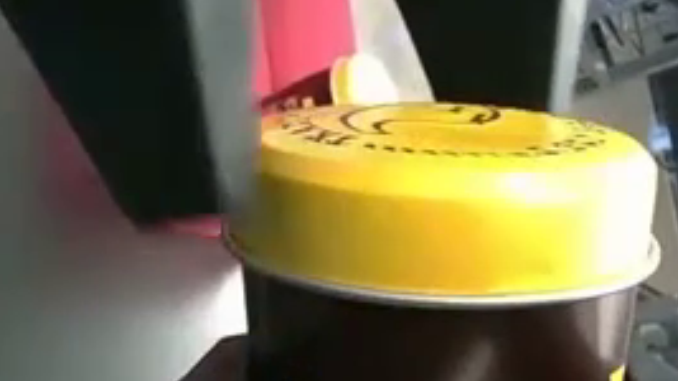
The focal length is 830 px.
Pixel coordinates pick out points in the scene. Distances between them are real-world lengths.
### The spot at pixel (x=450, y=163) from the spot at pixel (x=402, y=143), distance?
0.9 cm

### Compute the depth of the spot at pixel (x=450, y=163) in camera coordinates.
7.8 cm

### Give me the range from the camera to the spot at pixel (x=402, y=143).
8.6 cm

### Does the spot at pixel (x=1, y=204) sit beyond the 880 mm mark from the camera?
nope

